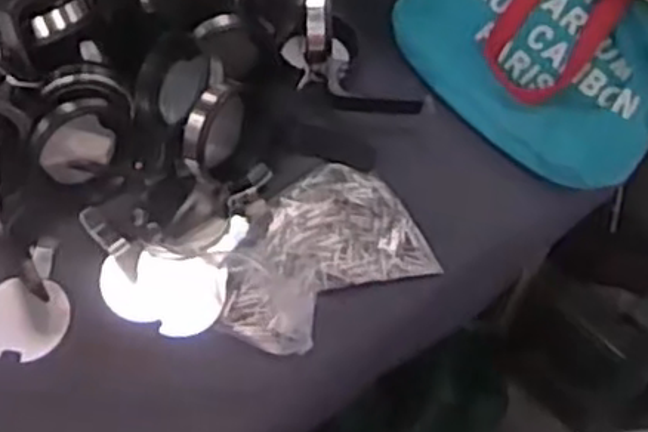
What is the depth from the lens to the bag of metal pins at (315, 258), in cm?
59.9
